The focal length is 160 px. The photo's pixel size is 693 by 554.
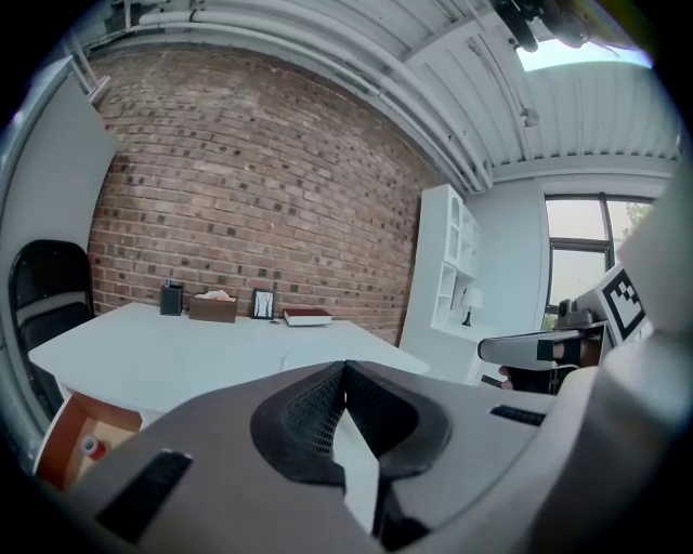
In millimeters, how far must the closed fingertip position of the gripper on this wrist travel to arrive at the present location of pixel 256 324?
741

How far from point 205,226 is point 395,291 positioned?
4.422ft

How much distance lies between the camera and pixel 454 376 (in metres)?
0.917

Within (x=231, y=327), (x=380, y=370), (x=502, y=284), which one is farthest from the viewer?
(x=502, y=284)

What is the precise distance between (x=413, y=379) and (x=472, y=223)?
2127mm

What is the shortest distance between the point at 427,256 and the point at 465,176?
1.630m

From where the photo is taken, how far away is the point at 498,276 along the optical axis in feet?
5.208

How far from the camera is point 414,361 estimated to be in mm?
586

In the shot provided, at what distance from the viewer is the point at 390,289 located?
1307 mm

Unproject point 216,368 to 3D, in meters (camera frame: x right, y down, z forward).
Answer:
(-0.343, 0.231, 0.318)

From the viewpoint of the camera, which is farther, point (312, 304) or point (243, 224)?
point (312, 304)

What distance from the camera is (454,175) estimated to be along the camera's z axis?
1.853 meters

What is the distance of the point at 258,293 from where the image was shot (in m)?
0.771

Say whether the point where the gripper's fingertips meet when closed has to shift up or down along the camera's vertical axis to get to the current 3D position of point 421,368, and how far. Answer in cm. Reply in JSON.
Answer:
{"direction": "down", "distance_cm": 28.2}

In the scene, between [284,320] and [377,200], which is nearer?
[284,320]

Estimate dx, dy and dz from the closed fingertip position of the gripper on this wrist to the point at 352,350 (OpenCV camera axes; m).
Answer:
(0.000, 0.236, 0.516)

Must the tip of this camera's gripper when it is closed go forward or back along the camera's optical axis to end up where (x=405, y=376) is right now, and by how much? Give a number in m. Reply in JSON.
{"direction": "back", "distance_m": 0.027}

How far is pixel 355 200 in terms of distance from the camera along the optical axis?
41.86 inches

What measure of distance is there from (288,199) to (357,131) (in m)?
0.841

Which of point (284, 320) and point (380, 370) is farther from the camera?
point (284, 320)

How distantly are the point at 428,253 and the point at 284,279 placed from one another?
1097 millimetres

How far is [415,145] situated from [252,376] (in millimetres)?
2212

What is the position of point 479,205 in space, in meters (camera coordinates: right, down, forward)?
(1.832, -1.046, 1.870)

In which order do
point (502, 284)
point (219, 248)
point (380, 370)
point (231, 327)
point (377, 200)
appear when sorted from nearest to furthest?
1. point (380, 370)
2. point (231, 327)
3. point (219, 248)
4. point (377, 200)
5. point (502, 284)

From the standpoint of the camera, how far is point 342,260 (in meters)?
1.045

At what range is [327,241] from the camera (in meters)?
0.979

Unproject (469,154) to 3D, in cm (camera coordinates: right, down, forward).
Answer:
(134.5, -140.8, 134.6)
